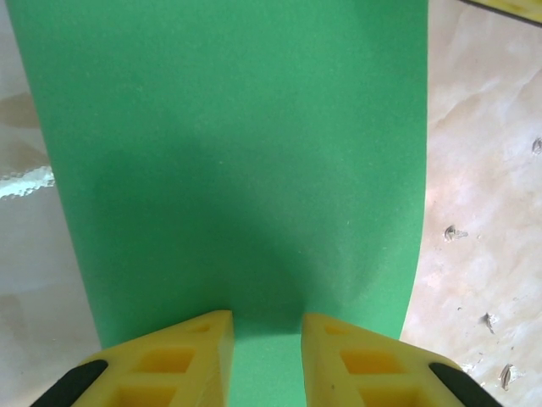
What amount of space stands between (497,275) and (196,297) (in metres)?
0.132

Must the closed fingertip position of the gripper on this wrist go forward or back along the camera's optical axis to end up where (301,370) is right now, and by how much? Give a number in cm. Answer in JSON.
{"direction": "forward", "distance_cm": 2.4}

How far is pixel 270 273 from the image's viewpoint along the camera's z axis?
10.4cm

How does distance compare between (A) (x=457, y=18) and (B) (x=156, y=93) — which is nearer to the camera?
(B) (x=156, y=93)

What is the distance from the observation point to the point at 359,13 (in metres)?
0.093

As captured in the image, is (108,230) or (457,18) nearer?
(108,230)

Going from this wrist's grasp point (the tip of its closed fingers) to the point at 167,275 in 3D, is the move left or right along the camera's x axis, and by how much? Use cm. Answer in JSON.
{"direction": "left", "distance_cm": 2.9}

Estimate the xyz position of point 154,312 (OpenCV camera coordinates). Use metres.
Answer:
(-0.032, 0.030, 0.095)

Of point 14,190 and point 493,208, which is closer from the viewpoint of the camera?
point 14,190

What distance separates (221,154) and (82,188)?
0.036m

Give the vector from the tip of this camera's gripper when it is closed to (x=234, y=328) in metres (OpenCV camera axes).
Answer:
(-0.011, 0.004, 0.011)

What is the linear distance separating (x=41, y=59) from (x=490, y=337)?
0.655ft

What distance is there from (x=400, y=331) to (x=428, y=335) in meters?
0.017

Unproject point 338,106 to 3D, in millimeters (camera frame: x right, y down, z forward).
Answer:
(22, -30, 99)

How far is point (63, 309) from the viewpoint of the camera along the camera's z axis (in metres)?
0.088

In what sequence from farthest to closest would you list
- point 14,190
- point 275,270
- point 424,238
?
point 424,238
point 275,270
point 14,190

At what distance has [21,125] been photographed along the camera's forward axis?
75 millimetres

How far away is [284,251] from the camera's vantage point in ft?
0.341

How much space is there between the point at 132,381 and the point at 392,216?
0.093m

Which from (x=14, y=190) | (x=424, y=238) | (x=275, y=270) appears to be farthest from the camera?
(x=424, y=238)

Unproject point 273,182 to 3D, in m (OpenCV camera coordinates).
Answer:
(0.002, -0.007, 0.098)

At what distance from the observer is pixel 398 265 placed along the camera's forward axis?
0.401ft

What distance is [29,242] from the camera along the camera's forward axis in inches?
3.21

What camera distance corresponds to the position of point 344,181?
105 millimetres

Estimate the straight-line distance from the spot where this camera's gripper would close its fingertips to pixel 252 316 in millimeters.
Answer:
13

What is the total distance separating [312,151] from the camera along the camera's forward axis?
0.326 ft

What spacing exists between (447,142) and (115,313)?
122 mm
